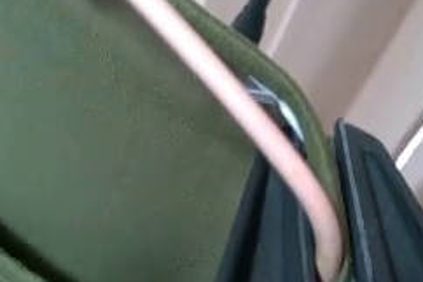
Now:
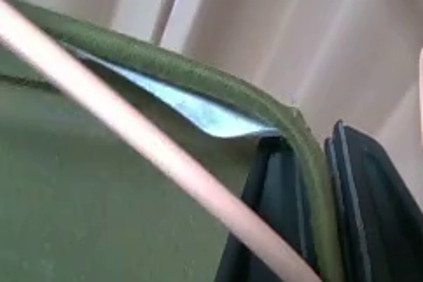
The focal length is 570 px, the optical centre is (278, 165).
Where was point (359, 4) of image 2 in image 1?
out of view
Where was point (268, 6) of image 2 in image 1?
out of view
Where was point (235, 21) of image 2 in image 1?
out of view
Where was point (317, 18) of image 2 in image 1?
out of view
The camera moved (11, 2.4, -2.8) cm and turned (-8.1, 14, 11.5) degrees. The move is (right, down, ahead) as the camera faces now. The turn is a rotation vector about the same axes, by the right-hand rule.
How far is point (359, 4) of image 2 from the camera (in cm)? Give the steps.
Same point in image 1: out of view, so can't triangulate
Depth ≈ 56.0 cm
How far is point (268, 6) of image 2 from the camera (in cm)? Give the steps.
Same point in image 1: out of view, so can't triangulate
Depth ≈ 60.2 cm
